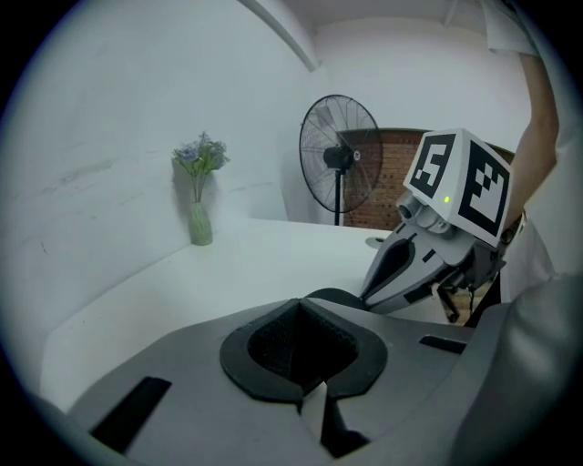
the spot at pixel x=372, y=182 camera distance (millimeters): 1020
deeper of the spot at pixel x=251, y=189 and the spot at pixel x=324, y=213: spot at pixel x=324, y=213
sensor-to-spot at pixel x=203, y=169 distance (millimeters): 301
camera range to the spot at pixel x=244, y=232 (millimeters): 437
